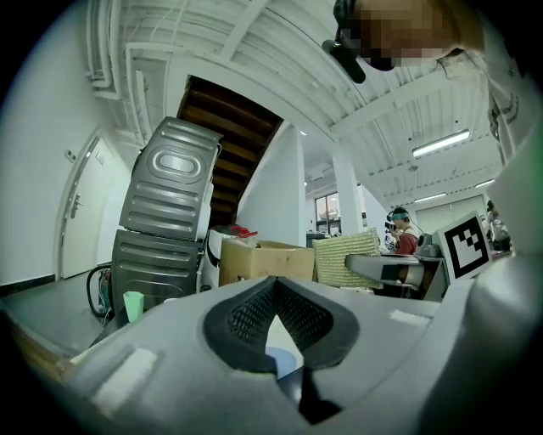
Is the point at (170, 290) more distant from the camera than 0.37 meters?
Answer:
Yes
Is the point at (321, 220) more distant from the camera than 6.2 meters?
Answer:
No
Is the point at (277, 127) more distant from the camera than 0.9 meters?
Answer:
Yes
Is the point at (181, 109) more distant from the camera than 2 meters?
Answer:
No
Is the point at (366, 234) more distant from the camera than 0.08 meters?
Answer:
Yes
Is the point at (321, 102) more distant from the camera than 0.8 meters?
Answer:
Yes
